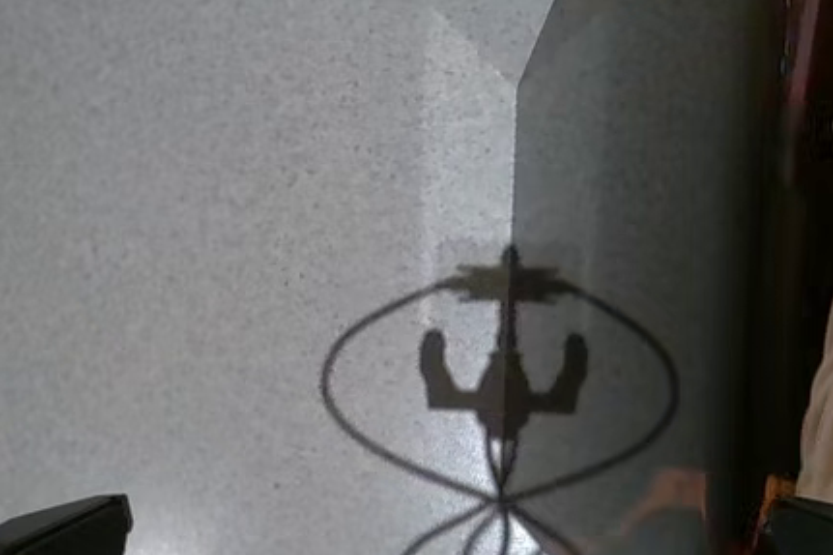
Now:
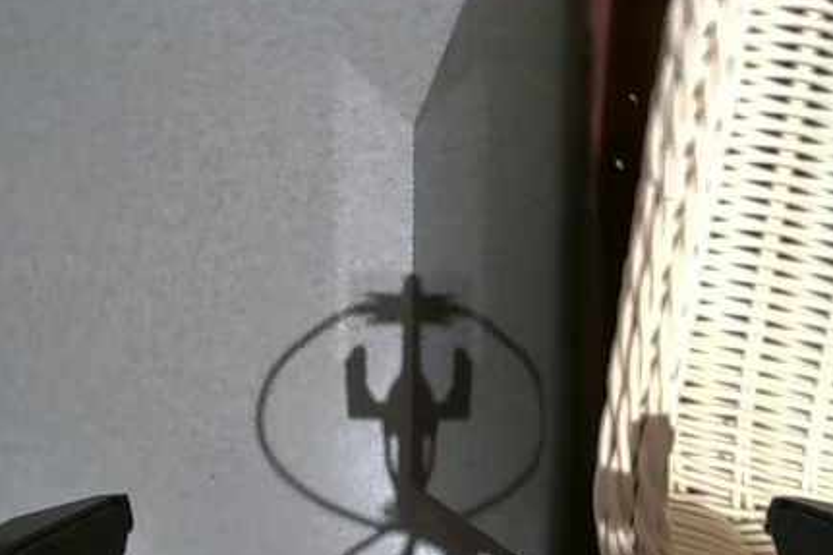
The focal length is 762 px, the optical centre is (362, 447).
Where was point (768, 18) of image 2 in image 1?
out of view
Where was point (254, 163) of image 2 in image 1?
[331, 134]
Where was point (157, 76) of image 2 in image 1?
[227, 37]
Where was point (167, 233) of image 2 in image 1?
[234, 214]
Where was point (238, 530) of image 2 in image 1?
[304, 547]
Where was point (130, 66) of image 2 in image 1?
[198, 27]
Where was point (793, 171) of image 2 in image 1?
out of view
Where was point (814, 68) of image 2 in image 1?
out of view
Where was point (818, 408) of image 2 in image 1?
out of view
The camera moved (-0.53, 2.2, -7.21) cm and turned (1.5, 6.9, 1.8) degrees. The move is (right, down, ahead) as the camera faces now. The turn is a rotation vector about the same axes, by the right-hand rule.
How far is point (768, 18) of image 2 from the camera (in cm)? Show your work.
Match in image 1: out of view, so can't triangulate
Depth by eye ≈ 21.4 cm
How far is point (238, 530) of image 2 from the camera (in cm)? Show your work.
Match in image 1: (304, 547)
Lens distortion: small
Corrected for the turn = (304, 547) rotated by (-1.5, -6.9, -1.8) degrees = (214, 572)
Shift in y = 572 − 530 = 42 px
Pixels from centre = 572 − 447 = 125 px
Depth = (focal length × move down − pixels from centre × move ahead) ÷ shift = (762 × 2.2 − 125 × (-7.21)) ÷ 42 = (1676.4 − (-901.25)) ÷ 42 = 2577.65 ÷ 42 = 61.4 cm
